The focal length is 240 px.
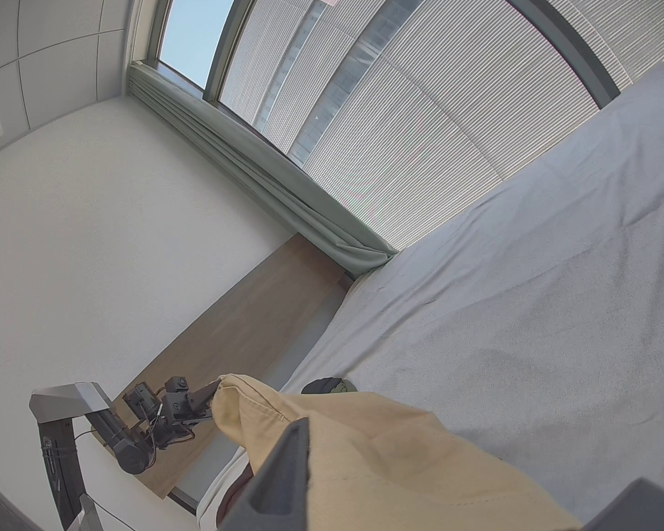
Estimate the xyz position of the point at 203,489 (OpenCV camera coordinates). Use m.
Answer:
(-0.483, 0.850, 0.588)

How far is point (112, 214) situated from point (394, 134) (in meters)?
1.49

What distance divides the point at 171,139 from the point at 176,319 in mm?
1357

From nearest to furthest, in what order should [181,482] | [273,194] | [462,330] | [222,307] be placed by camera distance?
[462,330], [181,482], [222,307], [273,194]

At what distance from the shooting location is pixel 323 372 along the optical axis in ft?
2.43

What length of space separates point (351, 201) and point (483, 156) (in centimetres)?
71.3

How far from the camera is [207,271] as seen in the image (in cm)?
110.3

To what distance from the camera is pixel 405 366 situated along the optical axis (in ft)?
1.56

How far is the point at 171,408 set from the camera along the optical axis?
0.30m

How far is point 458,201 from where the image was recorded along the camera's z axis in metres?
1.09

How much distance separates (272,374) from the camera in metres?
1.00

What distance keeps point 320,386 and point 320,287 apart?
2.636 ft

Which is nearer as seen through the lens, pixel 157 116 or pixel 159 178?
pixel 159 178

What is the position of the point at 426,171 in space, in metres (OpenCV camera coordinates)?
(0.453, -0.455, 1.096)

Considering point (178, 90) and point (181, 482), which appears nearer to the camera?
point (181, 482)

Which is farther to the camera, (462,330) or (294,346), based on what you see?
(294,346)

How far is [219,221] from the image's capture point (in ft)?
4.22

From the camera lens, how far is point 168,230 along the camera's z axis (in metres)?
1.10

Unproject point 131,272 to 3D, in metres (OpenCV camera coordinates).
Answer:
(-0.934, 0.009, 0.893)

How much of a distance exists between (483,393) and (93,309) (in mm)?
1323

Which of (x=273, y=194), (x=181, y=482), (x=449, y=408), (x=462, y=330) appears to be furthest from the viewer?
(x=273, y=194)

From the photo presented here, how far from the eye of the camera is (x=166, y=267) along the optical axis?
3.276ft

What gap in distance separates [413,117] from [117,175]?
64.89 inches
